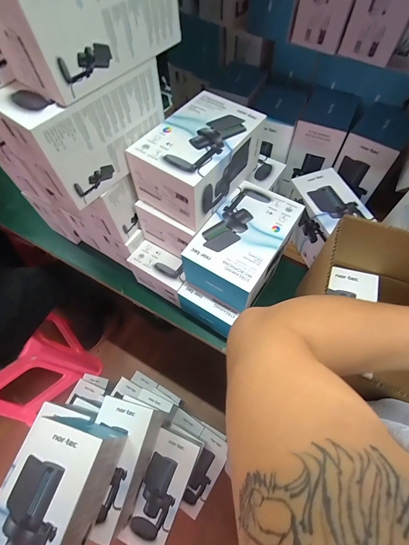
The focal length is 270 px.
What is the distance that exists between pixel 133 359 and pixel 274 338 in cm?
124.1

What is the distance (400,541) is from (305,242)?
2.146ft

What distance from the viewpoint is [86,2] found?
0.324 metres

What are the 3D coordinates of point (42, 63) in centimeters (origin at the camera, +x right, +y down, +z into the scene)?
(-19.0, -24.6, 33.0)

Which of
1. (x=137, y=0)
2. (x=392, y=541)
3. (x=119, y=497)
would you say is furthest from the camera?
(x=119, y=497)

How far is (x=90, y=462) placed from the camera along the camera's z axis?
0.413 meters

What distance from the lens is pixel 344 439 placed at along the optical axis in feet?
0.434

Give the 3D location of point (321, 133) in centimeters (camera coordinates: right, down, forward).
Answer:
(27.4, -32.1, 64.1)

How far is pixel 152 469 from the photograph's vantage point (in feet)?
2.120

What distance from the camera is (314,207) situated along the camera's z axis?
626 millimetres

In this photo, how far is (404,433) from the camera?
0.165 metres

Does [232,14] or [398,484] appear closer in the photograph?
[398,484]

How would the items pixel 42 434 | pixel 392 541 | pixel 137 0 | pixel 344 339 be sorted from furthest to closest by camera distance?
pixel 42 434
pixel 137 0
pixel 344 339
pixel 392 541

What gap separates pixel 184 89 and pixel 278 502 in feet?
3.808

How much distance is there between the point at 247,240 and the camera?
0.523 meters

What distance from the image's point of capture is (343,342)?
257mm

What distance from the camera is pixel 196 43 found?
32.75 inches

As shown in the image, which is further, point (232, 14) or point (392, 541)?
point (232, 14)

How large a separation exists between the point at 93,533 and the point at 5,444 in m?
1.133

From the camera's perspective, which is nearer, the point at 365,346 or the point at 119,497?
the point at 365,346

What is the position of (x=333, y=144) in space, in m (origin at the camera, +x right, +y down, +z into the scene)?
(0.305, -0.300, 0.650)

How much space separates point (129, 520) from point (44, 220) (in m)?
0.798

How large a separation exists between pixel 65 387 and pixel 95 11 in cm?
122.0
